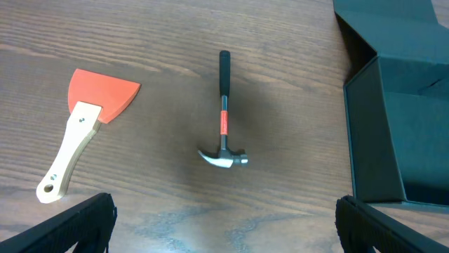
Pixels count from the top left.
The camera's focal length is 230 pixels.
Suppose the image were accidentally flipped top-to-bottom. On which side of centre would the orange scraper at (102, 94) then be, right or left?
left
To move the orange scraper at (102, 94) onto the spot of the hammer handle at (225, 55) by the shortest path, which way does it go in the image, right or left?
right
